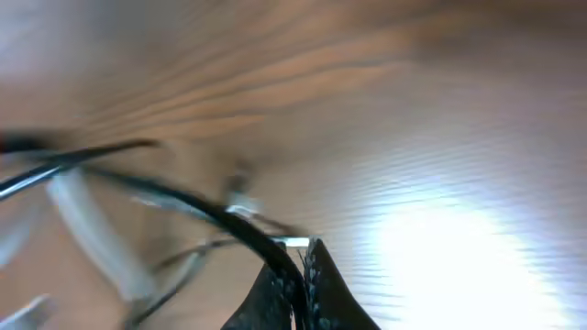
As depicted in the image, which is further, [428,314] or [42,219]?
[42,219]

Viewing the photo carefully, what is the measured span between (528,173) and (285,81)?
15.4 centimetres

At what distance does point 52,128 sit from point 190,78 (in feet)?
0.918

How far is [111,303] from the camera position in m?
0.444

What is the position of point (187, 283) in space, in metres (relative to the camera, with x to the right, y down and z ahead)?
(-0.115, 0.134, 0.331)

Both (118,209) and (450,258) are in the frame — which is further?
(118,209)

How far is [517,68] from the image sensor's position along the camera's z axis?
0.478 ft

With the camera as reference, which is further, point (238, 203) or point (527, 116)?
point (238, 203)

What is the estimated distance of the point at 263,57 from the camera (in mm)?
215

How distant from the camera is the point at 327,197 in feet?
0.711

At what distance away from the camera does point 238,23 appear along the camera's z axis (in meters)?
0.218

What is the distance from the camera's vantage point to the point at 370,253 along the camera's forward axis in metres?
0.211

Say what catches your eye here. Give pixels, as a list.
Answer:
- blurred white cable (92, 228)
- black cable (183, 198)

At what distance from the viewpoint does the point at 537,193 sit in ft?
0.507

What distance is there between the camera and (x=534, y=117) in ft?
0.483

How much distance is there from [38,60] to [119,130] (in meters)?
0.173

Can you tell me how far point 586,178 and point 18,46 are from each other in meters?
0.584

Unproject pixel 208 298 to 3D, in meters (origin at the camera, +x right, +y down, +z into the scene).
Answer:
(-0.088, 0.145, 0.319)
